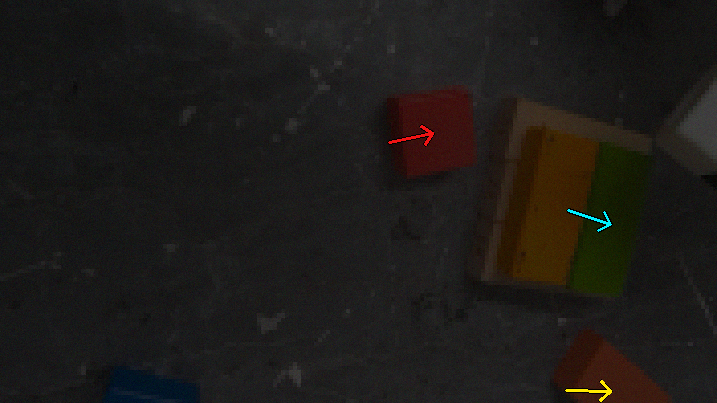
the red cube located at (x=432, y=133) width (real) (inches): 1.3
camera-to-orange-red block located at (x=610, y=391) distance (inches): 10.6
